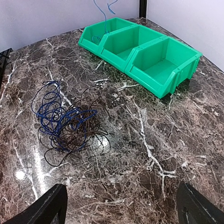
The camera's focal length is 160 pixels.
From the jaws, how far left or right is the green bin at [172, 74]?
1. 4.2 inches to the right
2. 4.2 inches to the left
1.
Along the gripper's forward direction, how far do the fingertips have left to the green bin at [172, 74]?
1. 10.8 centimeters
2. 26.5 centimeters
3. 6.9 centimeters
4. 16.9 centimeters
2.
